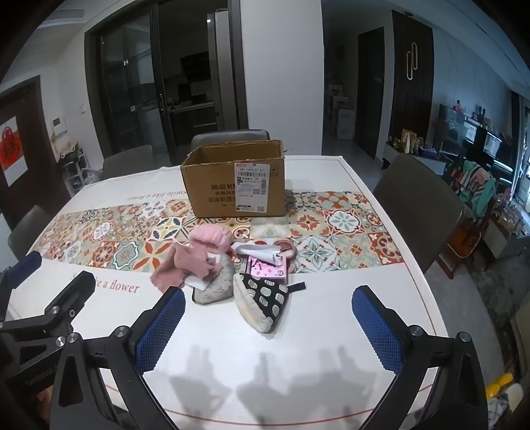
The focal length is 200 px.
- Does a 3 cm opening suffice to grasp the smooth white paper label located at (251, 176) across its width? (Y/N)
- N.
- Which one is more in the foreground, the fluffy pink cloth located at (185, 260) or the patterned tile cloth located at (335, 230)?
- The fluffy pink cloth.
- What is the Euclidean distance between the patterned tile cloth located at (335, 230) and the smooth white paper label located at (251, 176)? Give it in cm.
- ~22.3 cm.
